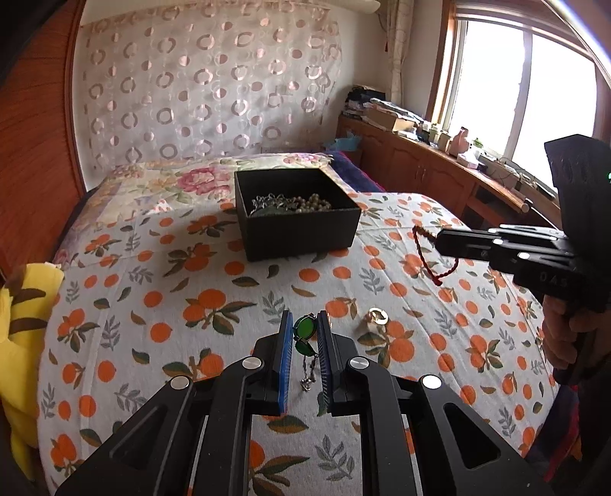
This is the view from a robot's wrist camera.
- range to point [445, 242]: 15.2 cm
- point [335, 311] camera distance: 21.5 cm
- camera range to point [288, 284]: 23.3 cm
- point [215, 81] distance from lens: 138.7 cm
- measured depth of point [233, 330]: 18.5 cm
